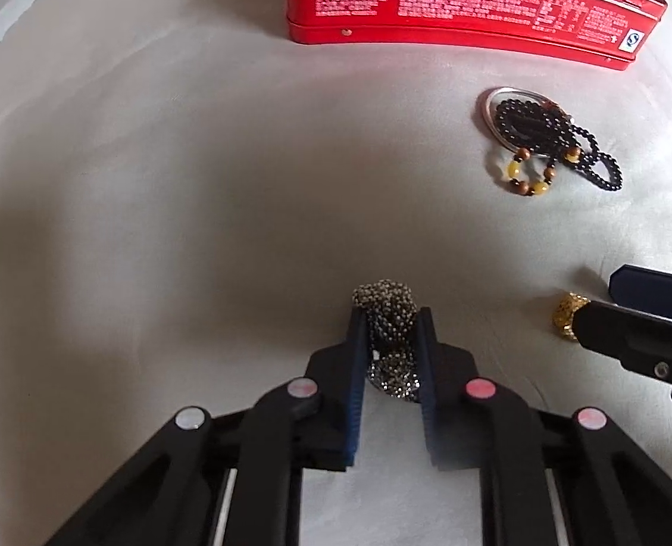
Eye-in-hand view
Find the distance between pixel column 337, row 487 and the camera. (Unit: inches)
approx. 4.3 inches
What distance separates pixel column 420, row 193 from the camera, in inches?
approx. 5.6 inches
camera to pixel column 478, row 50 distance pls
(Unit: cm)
approx. 17.1 centimeters
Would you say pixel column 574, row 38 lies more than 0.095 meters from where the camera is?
yes
